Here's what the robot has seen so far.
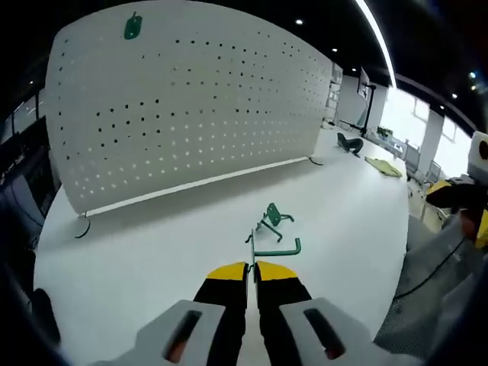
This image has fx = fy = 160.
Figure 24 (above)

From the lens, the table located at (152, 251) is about 18.5 cm away.
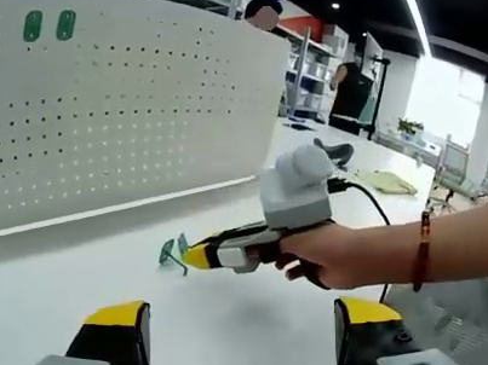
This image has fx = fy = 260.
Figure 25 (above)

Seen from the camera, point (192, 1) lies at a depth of 228.4 cm.
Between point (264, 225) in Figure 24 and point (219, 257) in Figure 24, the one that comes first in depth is point (219, 257) in Figure 24.
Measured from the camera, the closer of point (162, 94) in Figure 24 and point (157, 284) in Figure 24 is point (157, 284) in Figure 24.
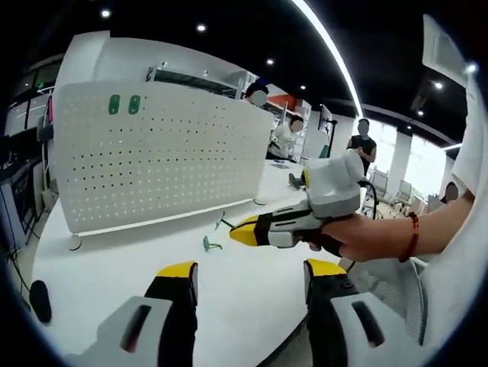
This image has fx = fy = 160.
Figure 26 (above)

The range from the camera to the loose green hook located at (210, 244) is 36.7 cm.
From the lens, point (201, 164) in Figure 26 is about 45.9 cm away.
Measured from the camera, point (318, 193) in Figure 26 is 16.4 cm away.
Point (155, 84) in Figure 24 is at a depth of 18.0 cm.
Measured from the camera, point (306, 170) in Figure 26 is 17.9 cm away.
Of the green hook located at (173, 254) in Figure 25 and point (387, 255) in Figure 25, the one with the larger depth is the green hook located at (173, 254) in Figure 25.
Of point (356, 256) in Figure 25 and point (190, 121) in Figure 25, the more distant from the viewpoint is point (190, 121) in Figure 25.
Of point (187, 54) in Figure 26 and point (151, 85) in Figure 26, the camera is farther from point (187, 54) in Figure 26.
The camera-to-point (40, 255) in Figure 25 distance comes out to 27.3 cm.
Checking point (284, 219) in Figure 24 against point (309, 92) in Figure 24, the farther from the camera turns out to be point (309, 92) in Figure 24.
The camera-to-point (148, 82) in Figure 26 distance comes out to 25.9 cm.
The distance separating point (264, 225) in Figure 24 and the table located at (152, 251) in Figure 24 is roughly 18.0 cm.
